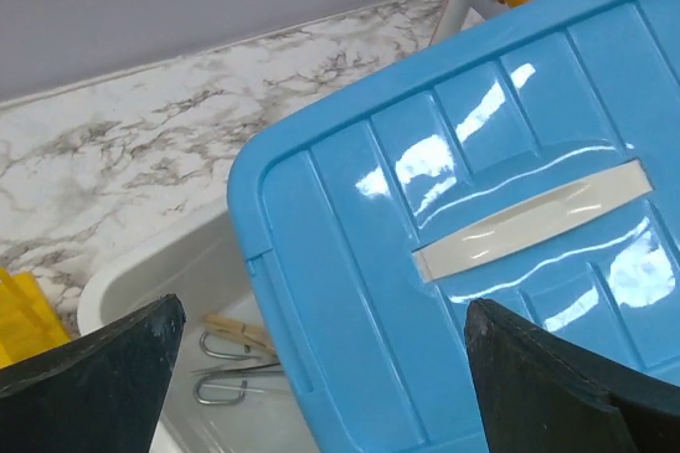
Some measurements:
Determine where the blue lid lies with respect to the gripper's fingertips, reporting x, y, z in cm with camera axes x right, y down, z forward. (16.0, -12.1, 12.6)
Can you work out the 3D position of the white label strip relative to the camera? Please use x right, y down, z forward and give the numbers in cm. (12.7, -2.4, 27.0)
